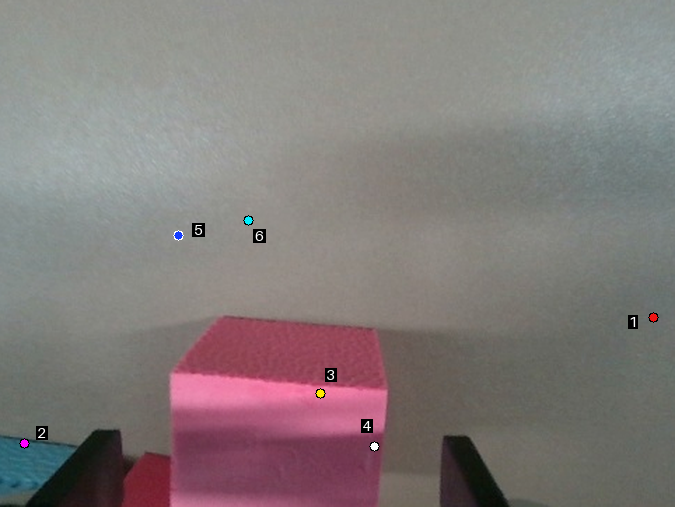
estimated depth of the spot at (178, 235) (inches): 7.9
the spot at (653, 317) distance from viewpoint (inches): 8.0
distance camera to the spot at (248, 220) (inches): 7.9
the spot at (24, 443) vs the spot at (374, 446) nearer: spot at (374, 446)
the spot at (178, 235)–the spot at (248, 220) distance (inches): 1.1
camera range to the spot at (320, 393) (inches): 5.9
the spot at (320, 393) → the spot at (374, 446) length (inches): 0.8
